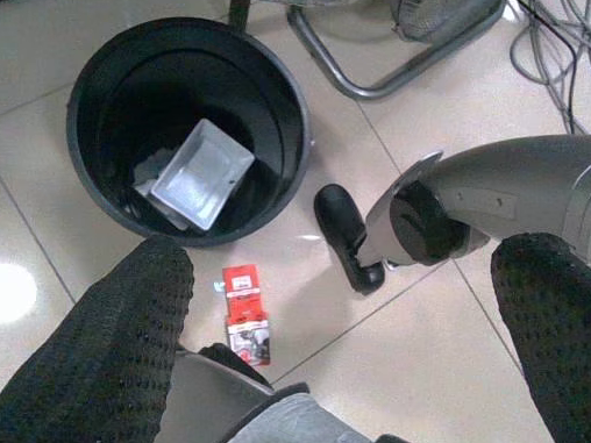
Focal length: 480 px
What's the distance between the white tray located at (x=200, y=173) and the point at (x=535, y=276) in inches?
~24.9 in
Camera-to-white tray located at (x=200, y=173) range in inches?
The depth is 27.1 in.
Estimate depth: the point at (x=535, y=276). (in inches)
Close to 3.4 in.
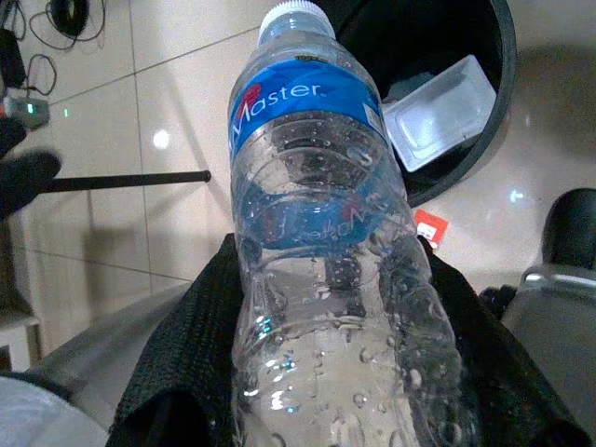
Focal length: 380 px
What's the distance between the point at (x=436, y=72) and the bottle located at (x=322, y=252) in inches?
~21.5 in
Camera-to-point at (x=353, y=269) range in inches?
The depth is 2.8 in.
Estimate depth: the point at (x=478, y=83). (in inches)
Close to 18.8 in.
